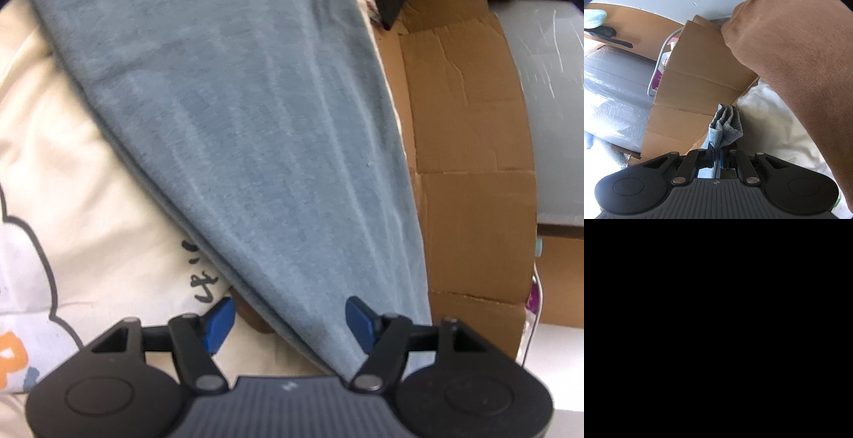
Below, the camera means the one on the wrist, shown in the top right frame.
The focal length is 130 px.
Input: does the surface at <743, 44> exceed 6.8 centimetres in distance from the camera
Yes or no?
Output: yes
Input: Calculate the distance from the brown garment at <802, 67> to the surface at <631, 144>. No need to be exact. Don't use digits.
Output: eighty-nine centimetres
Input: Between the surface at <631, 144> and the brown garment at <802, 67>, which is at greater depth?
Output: the surface at <631, 144>
